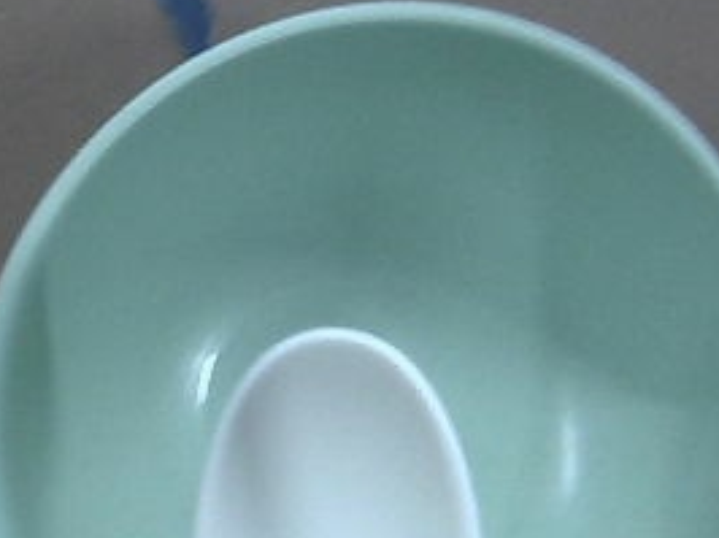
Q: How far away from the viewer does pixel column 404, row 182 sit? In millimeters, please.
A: It's roughly 232 millimeters from the lens.
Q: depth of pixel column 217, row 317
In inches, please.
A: Close to 9.3 inches.
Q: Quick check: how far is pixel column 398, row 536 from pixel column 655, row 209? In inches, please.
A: Around 3.4 inches, point to point.
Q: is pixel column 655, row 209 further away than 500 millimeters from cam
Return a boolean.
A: False
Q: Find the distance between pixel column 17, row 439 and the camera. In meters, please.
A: Roughly 0.199 meters from the viewpoint.
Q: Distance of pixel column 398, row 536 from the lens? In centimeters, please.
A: Estimated at 16.4 centimeters.
